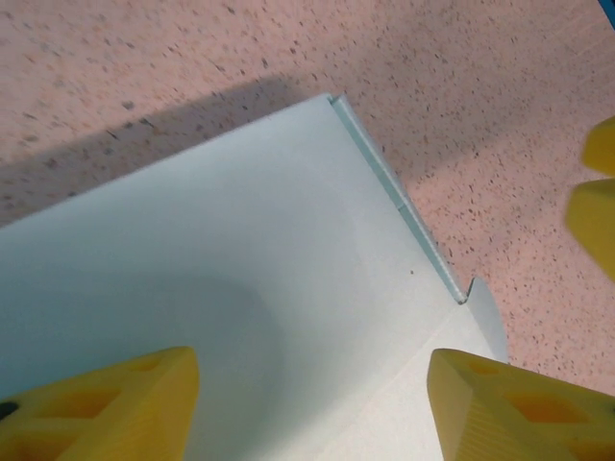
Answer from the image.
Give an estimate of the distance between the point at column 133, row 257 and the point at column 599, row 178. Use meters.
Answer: 0.361 meters
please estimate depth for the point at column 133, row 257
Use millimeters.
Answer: 103 millimeters
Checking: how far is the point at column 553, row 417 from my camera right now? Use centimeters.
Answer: 6.9 centimeters
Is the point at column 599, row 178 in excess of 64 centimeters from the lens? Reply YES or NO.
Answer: NO
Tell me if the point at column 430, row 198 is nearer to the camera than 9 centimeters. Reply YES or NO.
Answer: NO
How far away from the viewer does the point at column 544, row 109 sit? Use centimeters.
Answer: 29.9 centimeters
